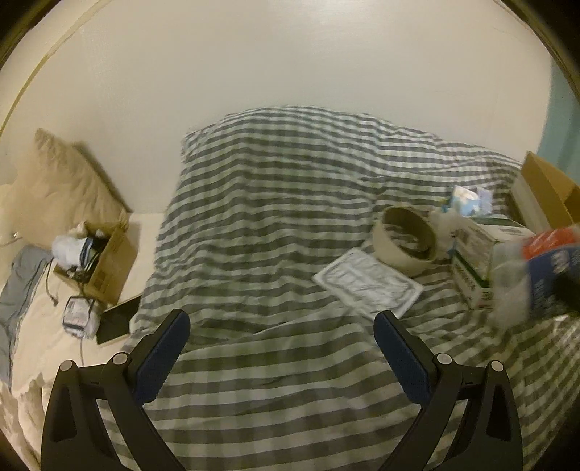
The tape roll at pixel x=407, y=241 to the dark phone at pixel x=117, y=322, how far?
approximately 21.6 inches
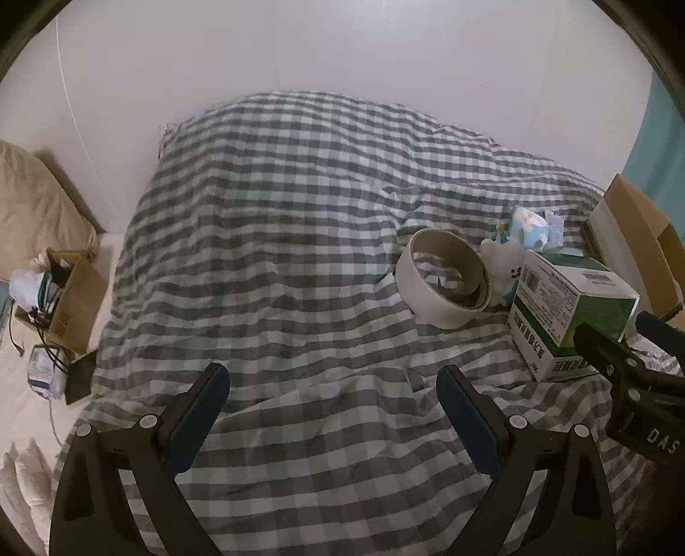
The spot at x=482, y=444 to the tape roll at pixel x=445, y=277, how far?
approximately 8.3 inches
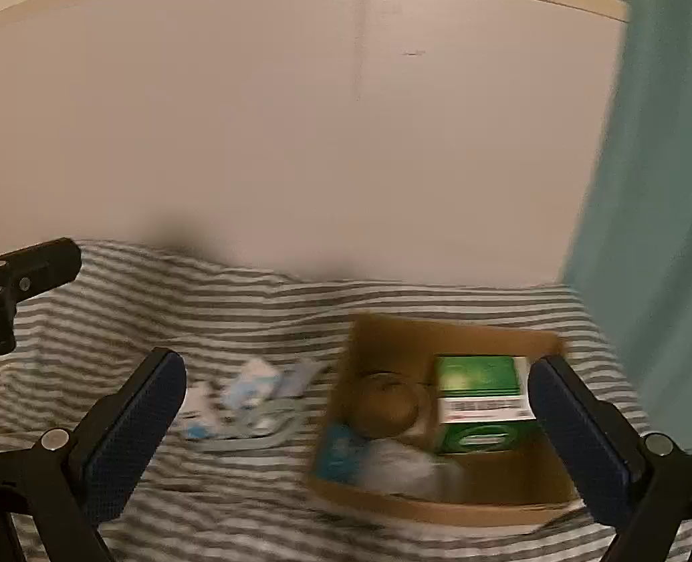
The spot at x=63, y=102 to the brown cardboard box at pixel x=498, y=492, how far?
approximately 29.3 inches
